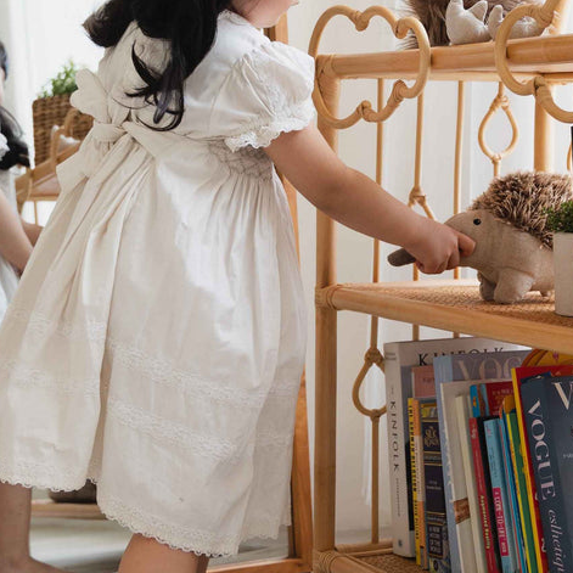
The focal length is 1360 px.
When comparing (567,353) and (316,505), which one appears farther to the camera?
(316,505)

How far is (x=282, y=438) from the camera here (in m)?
1.46

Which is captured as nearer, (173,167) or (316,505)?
(173,167)

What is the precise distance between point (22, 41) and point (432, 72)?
0.66 m

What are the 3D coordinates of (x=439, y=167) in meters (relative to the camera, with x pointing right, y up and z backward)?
(0.23, 0.18, -2.03)

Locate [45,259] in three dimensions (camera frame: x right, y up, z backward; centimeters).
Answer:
(-26, 3, -147)

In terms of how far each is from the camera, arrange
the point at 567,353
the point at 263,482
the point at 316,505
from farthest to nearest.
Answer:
the point at 316,505
the point at 263,482
the point at 567,353

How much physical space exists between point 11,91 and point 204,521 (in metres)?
0.79

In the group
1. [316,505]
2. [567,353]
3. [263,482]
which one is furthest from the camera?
[316,505]

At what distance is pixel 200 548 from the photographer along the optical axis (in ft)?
4.46

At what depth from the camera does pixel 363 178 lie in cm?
142

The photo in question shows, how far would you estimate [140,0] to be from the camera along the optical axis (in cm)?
139

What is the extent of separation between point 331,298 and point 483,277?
26cm

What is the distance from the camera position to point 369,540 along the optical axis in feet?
7.25

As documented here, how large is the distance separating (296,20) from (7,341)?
894mm

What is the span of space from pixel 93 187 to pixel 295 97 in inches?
9.6

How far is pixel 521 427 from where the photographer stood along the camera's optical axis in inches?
54.8

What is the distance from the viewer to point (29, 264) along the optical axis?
1.49 metres

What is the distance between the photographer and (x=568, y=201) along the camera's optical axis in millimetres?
1420

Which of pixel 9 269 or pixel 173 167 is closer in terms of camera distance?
pixel 173 167

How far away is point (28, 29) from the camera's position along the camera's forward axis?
6.24ft

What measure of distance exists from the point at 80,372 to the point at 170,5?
1.24ft

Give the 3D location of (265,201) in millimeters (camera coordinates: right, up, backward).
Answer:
(-22, 91, -1444)
